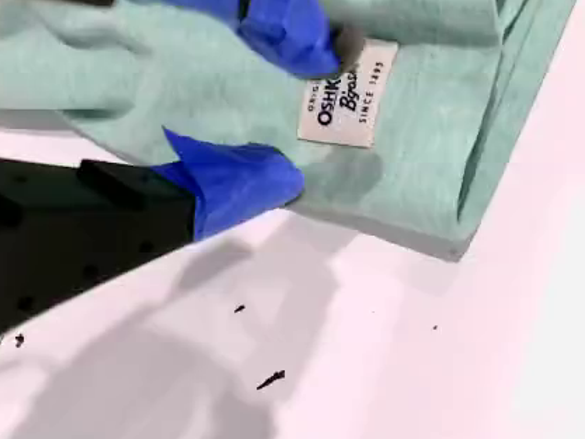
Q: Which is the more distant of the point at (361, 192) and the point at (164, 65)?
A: the point at (164, 65)
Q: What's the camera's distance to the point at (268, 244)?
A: 15.0 cm
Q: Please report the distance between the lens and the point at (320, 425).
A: 13.7 cm
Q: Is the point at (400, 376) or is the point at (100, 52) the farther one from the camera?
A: the point at (100, 52)
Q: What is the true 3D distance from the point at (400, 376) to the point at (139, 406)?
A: 6.4 cm
